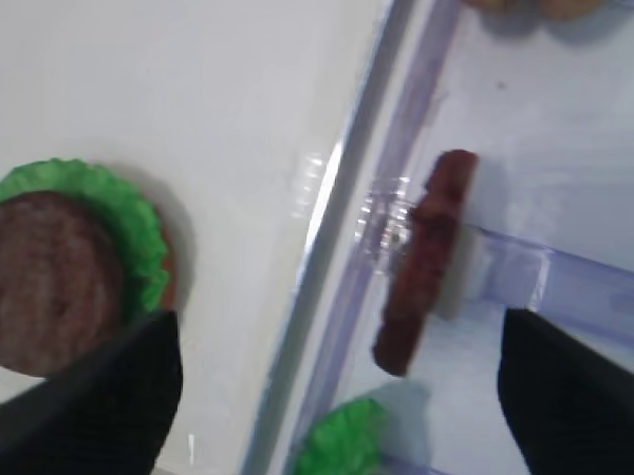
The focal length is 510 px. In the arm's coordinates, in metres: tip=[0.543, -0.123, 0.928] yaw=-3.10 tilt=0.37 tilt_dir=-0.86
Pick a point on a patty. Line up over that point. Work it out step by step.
Patty: pixel (61, 279)
Going straight down, the gripper lands at: (401, 263)
Error right in the picture ≈ -0.156 m
Error up in the picture ≈ -0.009 m
Picture right, in the arm's axes = (cos(yaw), sin(yaw)) = (cos(-3.10), sin(-3.10)) = (-0.999, -0.042)
Picture up, in the arm's axes = (-sin(yaw), cos(yaw)) = (0.042, -0.999)
Move = error right · picture right + error up · picture up = -0.156 · (-0.999, -0.042) + (-0.009) · (0.042, -0.999) = (0.155, 0.016) m
New position = tip + move = (0.543, -0.123) + (0.155, 0.016) = (0.698, -0.107) m
Distance to move = √(0.155² + 0.016²) = 0.156 m
Lined up already (within 0.02 m)? 0.156 ≥ 0.02, so no
